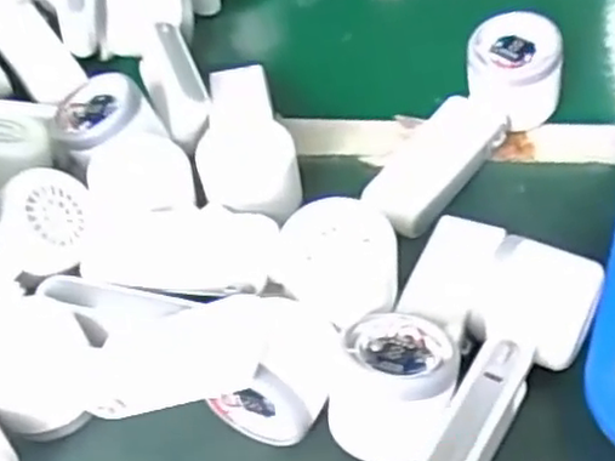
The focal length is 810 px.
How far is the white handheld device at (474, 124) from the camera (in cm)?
51.0
